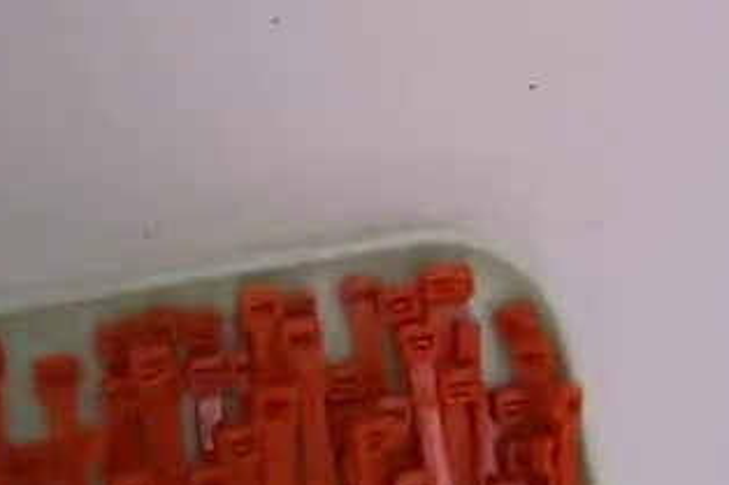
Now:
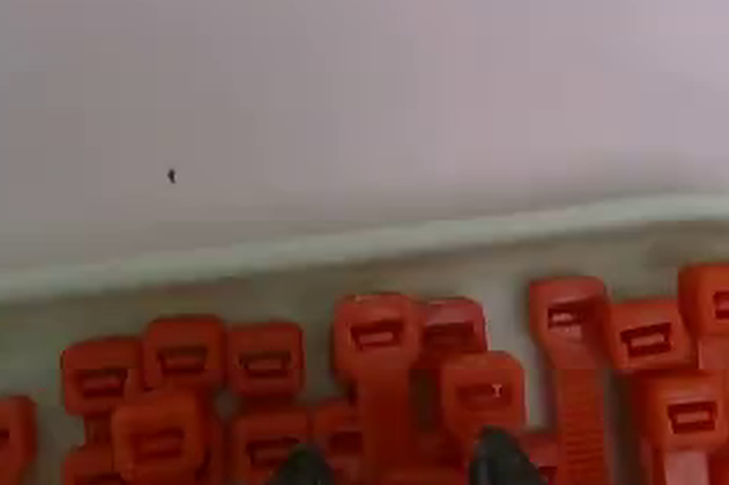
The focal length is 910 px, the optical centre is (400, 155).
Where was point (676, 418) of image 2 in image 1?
[414, 344]
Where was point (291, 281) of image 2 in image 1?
[214, 287]
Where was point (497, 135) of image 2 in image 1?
[324, 204]
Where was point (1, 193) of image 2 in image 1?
[52, 249]
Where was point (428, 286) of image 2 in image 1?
[287, 286]
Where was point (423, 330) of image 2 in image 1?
[285, 308]
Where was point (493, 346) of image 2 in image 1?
[323, 316]
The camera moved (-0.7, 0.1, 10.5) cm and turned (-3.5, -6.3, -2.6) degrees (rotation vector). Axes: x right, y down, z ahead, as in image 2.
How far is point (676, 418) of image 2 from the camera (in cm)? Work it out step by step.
In image 1: (414, 344)
Lens distortion: small
With the camera's turn undone = (414, 344) rotated by (3.5, 6.3, 2.6) degrees = (507, 290)
Shift in x = 507 - 676 = -169 px
Pixels from centre = 507 - 400 = 107 px
Depth = (focal length * move right - pixels from centre * move ahead) / shift = (910 * (-0.7) - 107 * 10.5) / (-169) = (-637 - 1123.5) / (-169) = -1760.5 / (-169) = 10.4 cm
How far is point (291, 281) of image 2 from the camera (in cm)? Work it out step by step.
In image 1: (214, 287)
Lens distortion: small
With the camera's turn undone = (214, 287) rotated by (3.5, 6.3, 2.6) degrees = (313, 223)
Shift in y = 223 - 281 = -58 px
Pixels from centre = 223 - 155 = 68 px
Depth = (focal length * move down - pixels from centre * move ahead) / shift = (910 * 0.1 - 68 * 10.5) / (-58) = (91 - 714) / (-58) = -623 / (-58) = 10.7 cm
